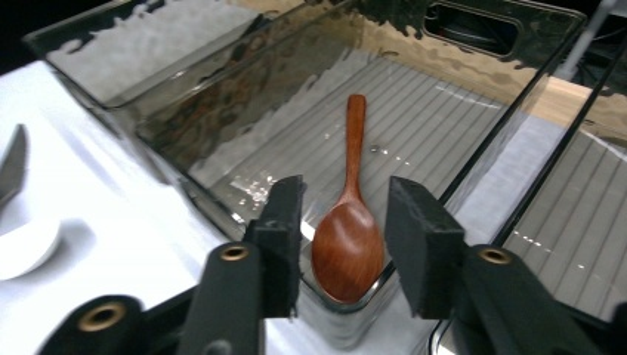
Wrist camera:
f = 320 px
* **distance camera to the surface at <357, 136>:** 25.4 cm
* **depth order the surface at <357, 113> vs the surface at <363, 278> - farther:** the surface at <357, 113>
* **d(the surface at <568, 298>, the surface at <49, 314>):** 29.9 cm
* **the surface at <49, 314> z distance from camera:** 19.3 cm
* **depth reading for the surface at <568, 298>:** 17.3 cm
* **the surface at <228, 266> observed depth:** 6.3 cm
* **range to the surface at <314, 181>:** 23.8 cm
